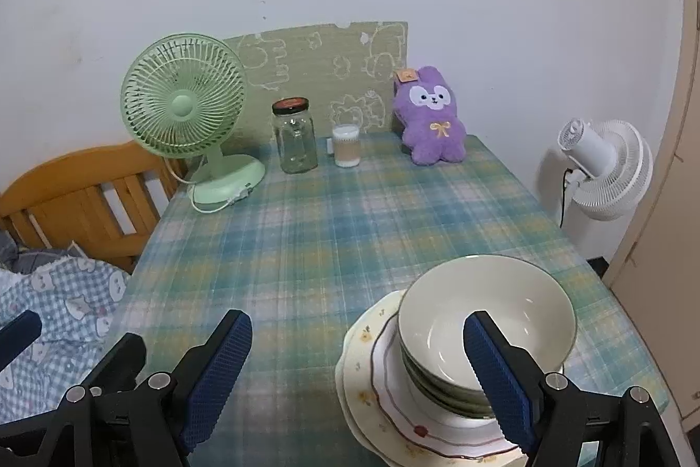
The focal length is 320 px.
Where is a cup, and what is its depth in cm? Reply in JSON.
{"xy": [346, 145], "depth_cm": 60.9}
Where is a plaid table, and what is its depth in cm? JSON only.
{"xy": [337, 237], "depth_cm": 47.5}
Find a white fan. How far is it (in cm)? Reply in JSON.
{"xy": [603, 169], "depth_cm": 63.0}
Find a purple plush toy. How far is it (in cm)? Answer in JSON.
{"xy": [429, 122], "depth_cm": 60.4}
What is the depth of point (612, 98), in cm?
71.5
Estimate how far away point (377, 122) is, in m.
0.729
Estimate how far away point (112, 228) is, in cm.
76.7
